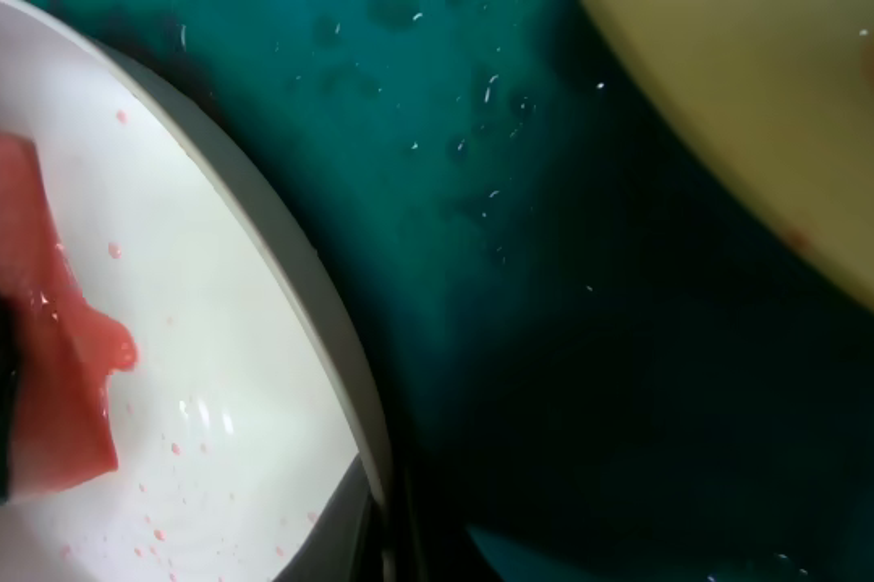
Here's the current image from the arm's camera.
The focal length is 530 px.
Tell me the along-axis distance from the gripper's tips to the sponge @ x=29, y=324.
41 mm.
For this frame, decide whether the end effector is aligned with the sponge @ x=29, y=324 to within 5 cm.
no
